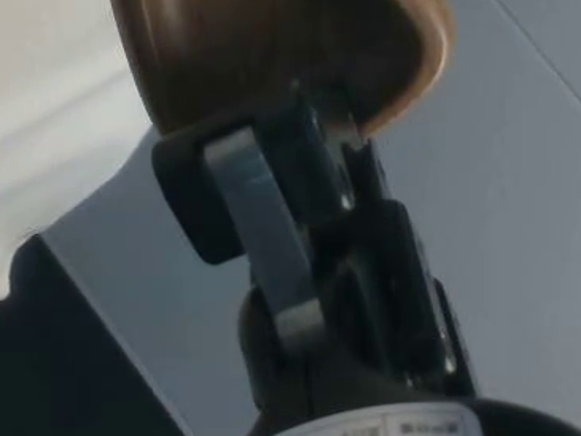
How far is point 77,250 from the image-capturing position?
1.556 metres

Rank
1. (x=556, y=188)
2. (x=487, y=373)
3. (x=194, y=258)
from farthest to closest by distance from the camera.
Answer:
1. (x=194, y=258)
2. (x=487, y=373)
3. (x=556, y=188)

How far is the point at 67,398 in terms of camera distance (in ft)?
4.911

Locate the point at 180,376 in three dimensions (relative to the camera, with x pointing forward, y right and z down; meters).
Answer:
(1.551, -0.177, 0.257)

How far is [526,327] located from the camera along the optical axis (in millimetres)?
1296

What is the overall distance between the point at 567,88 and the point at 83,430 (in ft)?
2.837

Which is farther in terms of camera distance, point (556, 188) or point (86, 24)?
point (556, 188)

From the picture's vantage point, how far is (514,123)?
4.043 feet

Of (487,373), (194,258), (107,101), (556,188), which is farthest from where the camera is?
(194,258)

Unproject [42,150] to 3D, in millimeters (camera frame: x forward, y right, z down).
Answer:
(645, -167, -46)

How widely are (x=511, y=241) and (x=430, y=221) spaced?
0.346 ft

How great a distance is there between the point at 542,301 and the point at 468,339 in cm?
11.4

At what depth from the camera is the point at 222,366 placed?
1.511 metres

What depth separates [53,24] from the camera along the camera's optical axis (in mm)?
508

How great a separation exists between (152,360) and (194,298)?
0.153m

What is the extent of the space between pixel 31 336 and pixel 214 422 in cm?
32.6

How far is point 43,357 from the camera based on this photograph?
150.1cm

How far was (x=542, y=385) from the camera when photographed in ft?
4.297

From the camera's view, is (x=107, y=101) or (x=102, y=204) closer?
(x=107, y=101)

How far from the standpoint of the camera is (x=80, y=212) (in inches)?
60.21

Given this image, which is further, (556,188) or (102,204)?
(102,204)

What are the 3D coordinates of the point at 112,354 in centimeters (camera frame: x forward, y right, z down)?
(156.6, -29.3, 22.4)

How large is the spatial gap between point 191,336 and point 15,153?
92.9 cm
